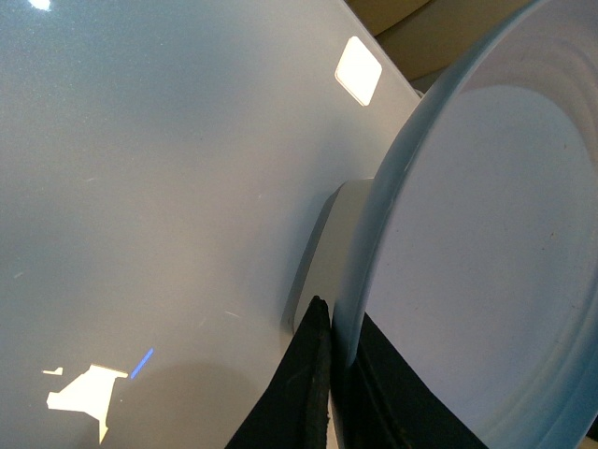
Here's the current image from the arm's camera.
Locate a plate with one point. x=486, y=263
